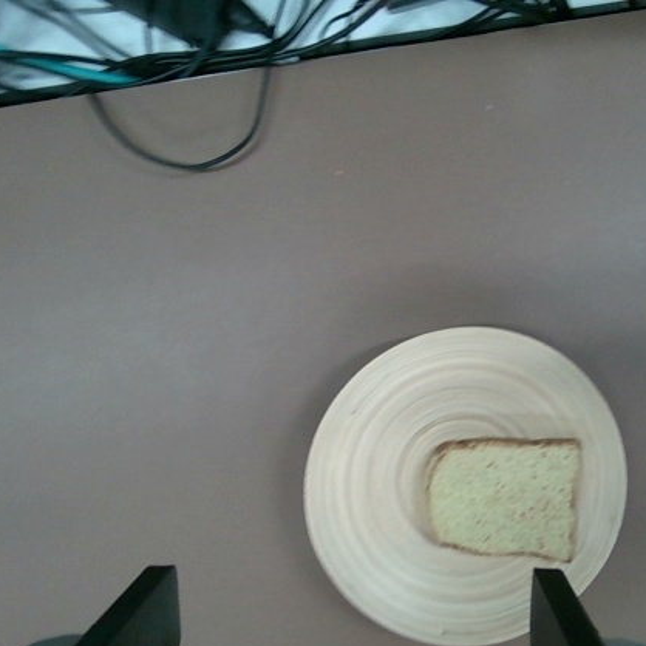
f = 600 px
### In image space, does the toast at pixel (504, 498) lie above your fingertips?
Yes.

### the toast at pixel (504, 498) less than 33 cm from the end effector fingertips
No.

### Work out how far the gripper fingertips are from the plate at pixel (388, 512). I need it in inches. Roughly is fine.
16

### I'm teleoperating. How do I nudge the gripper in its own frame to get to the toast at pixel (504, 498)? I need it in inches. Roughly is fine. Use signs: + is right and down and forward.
(5, 3, 16)

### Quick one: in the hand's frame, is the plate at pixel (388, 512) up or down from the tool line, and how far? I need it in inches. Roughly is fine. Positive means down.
4

